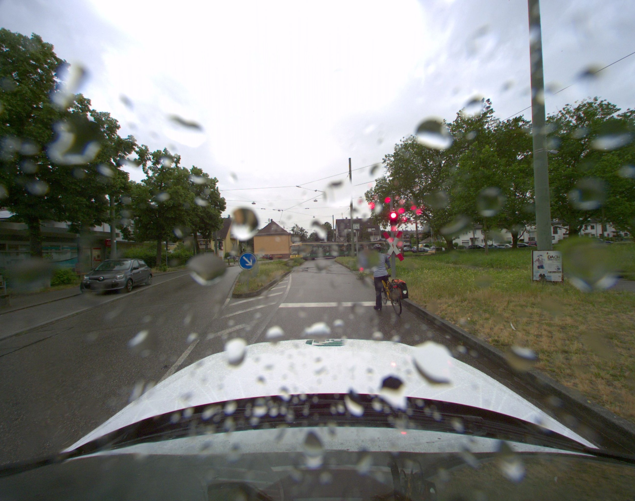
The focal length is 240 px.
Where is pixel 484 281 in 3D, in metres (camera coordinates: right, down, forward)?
(4.79, 0.96, 7.01)

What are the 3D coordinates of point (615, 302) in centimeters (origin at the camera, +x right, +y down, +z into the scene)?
(636, 115, 515)

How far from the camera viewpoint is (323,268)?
64.1 ft

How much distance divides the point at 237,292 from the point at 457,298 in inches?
277

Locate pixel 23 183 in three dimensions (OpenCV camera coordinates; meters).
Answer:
(-14.18, -3.10, 11.30)

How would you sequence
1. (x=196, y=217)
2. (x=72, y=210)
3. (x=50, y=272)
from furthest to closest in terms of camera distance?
(x=196, y=217) → (x=72, y=210) → (x=50, y=272)

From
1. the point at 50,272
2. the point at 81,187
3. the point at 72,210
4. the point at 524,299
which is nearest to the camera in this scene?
the point at 524,299

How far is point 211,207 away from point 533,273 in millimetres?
30483

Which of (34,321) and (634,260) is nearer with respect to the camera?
(34,321)

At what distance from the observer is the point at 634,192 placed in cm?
2807

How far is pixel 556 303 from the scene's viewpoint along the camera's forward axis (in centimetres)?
529

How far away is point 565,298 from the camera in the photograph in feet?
18.2

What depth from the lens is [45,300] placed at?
914 centimetres

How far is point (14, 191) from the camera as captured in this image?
11.9 meters

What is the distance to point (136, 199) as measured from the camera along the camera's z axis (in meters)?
19.3

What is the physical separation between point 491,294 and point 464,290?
596mm

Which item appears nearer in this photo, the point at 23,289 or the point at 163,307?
the point at 163,307

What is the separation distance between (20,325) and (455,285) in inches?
446

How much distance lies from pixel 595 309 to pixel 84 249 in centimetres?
3125

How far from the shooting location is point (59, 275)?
1297 centimetres

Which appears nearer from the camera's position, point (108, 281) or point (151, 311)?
point (151, 311)

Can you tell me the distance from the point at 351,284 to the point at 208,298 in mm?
5592

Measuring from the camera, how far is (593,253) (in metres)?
14.6
